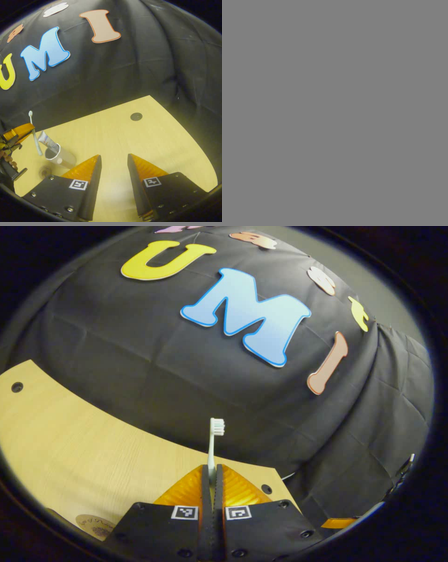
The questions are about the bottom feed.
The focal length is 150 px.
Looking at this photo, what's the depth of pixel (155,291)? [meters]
0.354

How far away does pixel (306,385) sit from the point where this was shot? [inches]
22.0

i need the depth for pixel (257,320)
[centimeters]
46.2

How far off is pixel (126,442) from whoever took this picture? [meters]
0.293

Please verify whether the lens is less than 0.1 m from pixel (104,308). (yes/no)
no

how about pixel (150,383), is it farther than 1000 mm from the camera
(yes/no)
no

